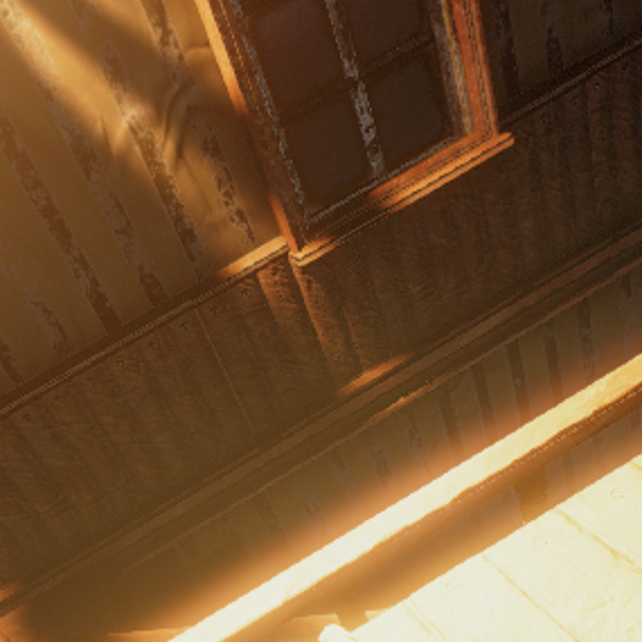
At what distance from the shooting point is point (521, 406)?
4.29m

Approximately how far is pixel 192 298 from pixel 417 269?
1102 millimetres

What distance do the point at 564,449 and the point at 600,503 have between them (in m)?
0.24

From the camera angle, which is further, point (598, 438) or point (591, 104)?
point (598, 438)

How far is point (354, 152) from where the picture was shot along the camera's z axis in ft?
12.9

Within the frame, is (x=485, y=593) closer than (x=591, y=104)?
Yes

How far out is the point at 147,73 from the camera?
8.82 feet

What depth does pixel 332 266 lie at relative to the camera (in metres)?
3.31

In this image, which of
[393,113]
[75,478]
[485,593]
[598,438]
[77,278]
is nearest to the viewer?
[485,593]

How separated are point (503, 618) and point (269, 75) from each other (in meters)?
2.82

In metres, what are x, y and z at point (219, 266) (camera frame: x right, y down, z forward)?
(-0.45, -0.21, 3.09)

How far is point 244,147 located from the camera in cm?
297

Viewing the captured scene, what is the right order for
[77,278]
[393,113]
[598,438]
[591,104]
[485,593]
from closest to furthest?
[485,593] < [77,278] < [591,104] < [393,113] < [598,438]

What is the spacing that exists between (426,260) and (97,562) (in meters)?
2.09

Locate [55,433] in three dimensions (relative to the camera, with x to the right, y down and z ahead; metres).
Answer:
(-1.15, 0.49, 2.92)

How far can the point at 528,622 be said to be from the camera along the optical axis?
135 cm

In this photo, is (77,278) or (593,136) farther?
(593,136)

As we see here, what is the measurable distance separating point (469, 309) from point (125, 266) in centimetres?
176

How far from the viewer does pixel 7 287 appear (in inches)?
105

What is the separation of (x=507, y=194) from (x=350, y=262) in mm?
824

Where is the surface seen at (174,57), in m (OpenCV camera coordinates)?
(-0.56, -0.94, 2.72)

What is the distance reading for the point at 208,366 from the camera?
3.18 metres

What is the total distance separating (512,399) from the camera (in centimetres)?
423
